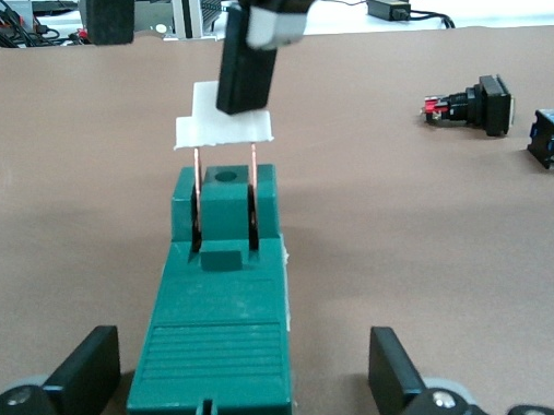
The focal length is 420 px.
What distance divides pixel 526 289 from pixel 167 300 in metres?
0.149

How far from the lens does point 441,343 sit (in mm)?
161

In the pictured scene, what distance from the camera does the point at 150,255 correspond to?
208 millimetres

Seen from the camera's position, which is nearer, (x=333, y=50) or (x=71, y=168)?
(x=71, y=168)

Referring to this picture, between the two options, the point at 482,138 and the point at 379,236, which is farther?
the point at 482,138

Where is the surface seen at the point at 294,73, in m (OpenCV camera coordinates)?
(0.020, -0.151, 0.474)

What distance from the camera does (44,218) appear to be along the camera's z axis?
0.776 ft

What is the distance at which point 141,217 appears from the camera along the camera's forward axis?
0.774 feet

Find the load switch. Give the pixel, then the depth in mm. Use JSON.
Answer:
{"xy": [217, 335], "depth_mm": 126}

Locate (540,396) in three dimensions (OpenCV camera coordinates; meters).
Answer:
(0.086, 0.062, 0.142)

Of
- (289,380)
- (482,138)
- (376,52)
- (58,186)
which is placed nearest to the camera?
(289,380)

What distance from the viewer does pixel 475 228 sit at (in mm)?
222

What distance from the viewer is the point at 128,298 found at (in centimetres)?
18.3

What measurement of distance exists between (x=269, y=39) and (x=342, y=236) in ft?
0.355

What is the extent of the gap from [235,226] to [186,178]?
3.2cm

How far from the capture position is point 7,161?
30.1cm

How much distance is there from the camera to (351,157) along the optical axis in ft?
0.964

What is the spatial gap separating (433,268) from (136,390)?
139mm
